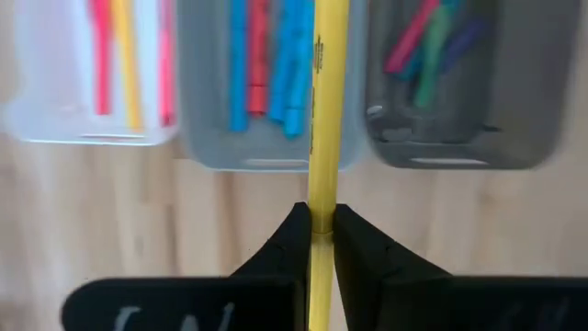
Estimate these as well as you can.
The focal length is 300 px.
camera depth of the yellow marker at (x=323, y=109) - 8.8 centimetres
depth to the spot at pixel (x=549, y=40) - 22.5 centimetres
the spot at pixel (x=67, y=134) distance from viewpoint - 24.9 centimetres
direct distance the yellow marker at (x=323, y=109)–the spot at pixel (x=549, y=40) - 24.5 centimetres
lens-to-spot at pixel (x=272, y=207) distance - 31.7 centimetres
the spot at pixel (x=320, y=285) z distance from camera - 9.7 centimetres
